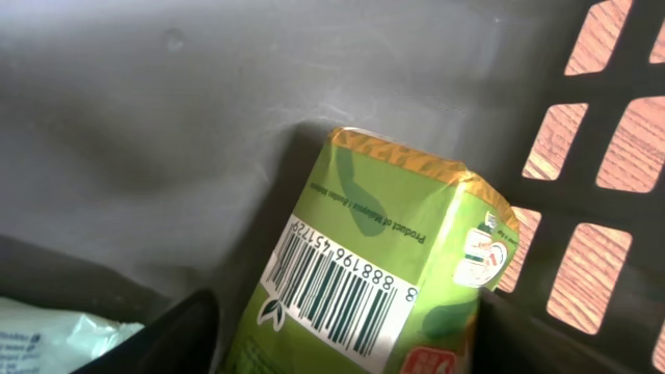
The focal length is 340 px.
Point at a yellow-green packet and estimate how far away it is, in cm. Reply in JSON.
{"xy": [400, 235], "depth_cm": 6.8}
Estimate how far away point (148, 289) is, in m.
0.10
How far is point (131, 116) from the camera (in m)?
0.10
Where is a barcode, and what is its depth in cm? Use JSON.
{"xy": [340, 295], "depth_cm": 6.9}
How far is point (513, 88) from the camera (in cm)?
11.7
